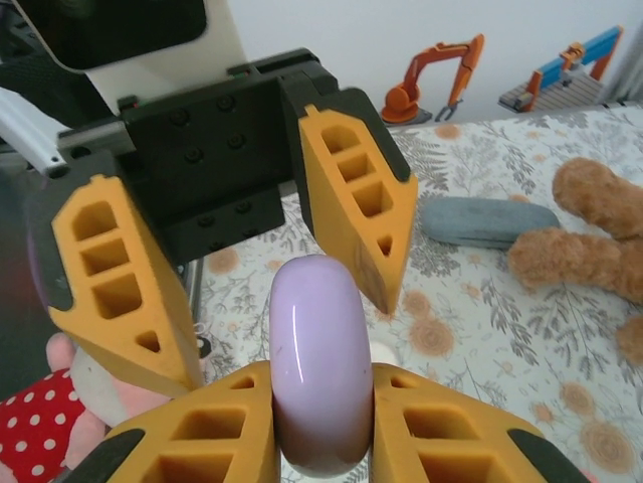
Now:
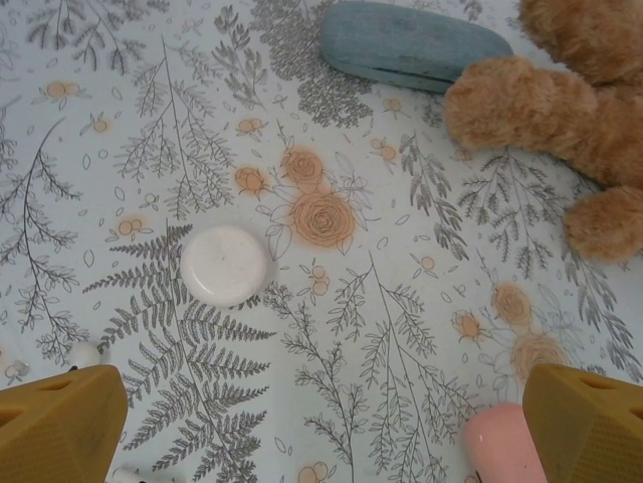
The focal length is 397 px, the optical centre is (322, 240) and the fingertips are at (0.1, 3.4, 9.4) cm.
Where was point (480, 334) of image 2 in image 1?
[553, 419]
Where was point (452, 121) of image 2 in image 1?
[514, 270]
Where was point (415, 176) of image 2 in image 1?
[493, 307]
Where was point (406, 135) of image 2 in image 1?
[485, 279]
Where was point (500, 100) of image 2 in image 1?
[543, 257]
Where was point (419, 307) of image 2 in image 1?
[503, 397]
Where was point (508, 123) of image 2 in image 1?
[552, 271]
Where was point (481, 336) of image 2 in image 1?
[554, 421]
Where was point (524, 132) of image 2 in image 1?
[567, 275]
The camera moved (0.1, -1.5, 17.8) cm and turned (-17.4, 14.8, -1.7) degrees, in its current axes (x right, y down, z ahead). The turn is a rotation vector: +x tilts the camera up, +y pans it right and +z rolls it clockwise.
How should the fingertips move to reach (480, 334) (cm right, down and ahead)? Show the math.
In image 1: (553, 419)
Lens distortion: small
Corrected for the turn = (553, 419) rotated by (17.4, -14.8, 1.7) degrees = (416, 281)
Disparity in x = 416 - 480 = -64 px
Pixels from centre = 416 - 322 = 94 px
Depth = (focal length · move right - pixels from centre · move ahead) / disparity = (397 · 0.1 - 94 · 17.8) / (-64) = (39.7 - 1673.2) / (-64) = -1633.5 / (-64) = 25.5 cm
Right of the camera = (x - centre x) · depth / focal length = (480 - 322) · 25.5 / 397 = 10.1 cm
Down from the camera = (y - centre y) · depth / focal length = (334 - 240) · 25.5 / 397 = 6.0 cm
From the fingertips = (right, down, depth) - fingertips = (10.1, 6.0, 25.5) - (0.1, 3.4, 9.4) = (10.0, 2.6, 16.1) cm
Between the fingers? no
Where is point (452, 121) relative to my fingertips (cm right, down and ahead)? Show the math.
In image 1: (514, 270)
Lens distortion: small
Corrected for the turn = (514, 270) rotated by (17.4, -14.8, 1.7) degrees = (402, 154)
Disparity in x = 402 - 452 = -50 px
Pixels from centre = 402 - 322 = 80 px
Depth = (focal length · move right - pixels from centre · move ahead) / disparity = (397 · 0.1 - 80 · 17.8) / (-50) = (39.7 - 1424) / (-50) = -1384.3 / (-50) = 27.7 cm
Right of the camera = (x - centre x) · depth / focal length = (452 - 322) · 27.7 / 397 = 9.1 cm
Down from the camera = (y - centre y) · depth / focal length = (121 - 240) · 27.7 / 397 = -8.3 cm
From the fingertips = (right, down, depth) - fingertips = (9.1, -8.3, 27.7) - (0.1, 3.4, 9.4) = (9.0, -11.7, 18.3) cm
Between the fingers? no
